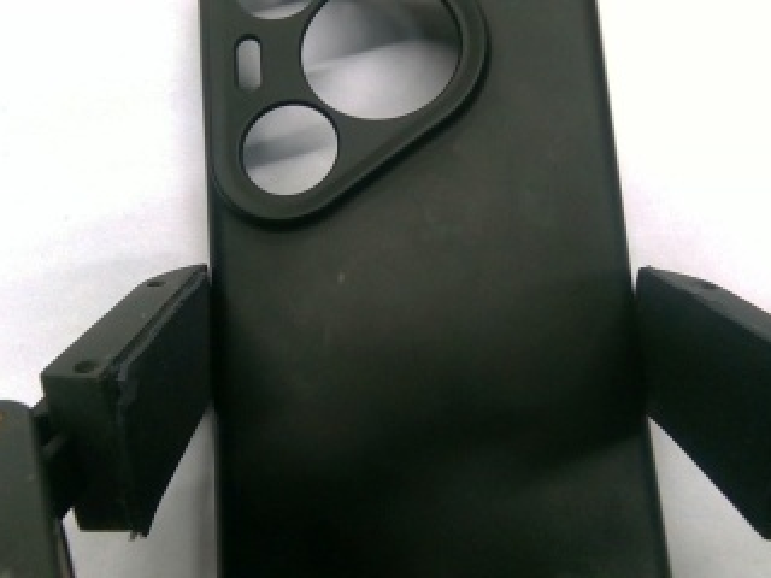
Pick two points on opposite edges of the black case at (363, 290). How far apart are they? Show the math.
Real size ~ 7.3 cm
Opposite edges: (216, 295), (630, 281)
Apparent size = sqrt((630 - 216)**2 + (295 - 281)**2) = 414 px
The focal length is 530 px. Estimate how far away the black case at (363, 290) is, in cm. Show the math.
Distance from the camera = focal length * real size / apparent size = 530 * 7.3 / 414 = 9.3 cm
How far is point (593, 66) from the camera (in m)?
0.096
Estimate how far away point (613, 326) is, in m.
0.090
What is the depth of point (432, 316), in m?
0.091
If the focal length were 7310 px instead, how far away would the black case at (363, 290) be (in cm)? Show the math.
Distance from the camera = focal length * real size / apparent size = 7310 * 7.3 / 414 = 128.9 cm
